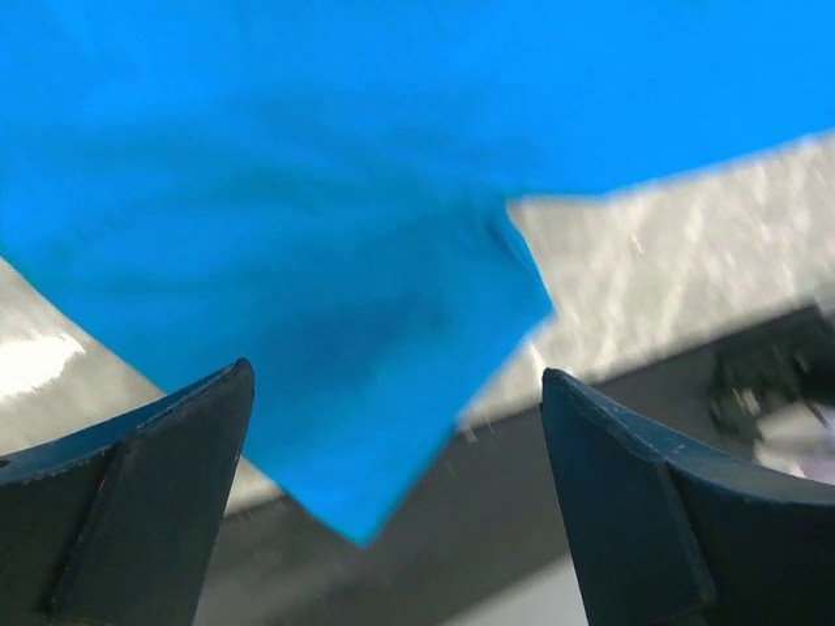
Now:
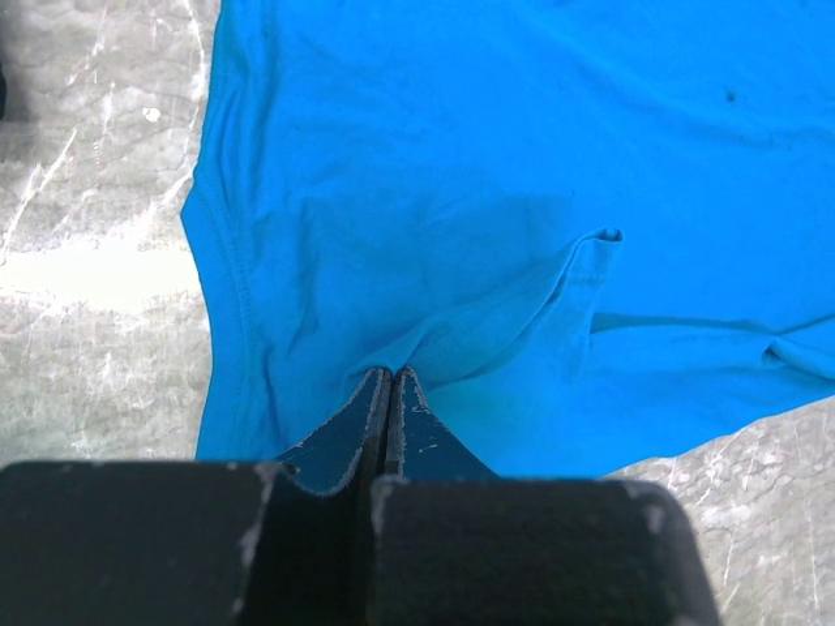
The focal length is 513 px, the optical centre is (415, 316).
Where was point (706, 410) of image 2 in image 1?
out of view
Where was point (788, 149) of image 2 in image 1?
out of view
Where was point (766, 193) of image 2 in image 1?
out of view
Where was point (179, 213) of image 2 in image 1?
out of view
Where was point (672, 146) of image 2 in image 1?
out of view
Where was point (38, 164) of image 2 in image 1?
out of view
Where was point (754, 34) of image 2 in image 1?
out of view
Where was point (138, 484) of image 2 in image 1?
on the gripper
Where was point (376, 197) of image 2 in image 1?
out of view
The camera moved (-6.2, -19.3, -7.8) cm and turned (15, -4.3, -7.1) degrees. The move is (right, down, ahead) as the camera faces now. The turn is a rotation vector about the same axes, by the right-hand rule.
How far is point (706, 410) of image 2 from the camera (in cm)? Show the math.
Same point in image 1: out of view, so can't triangulate
Depth ≈ 35.0 cm
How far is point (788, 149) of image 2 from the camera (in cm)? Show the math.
Same point in image 1: out of view, so can't triangulate
Depth ≈ 39.2 cm
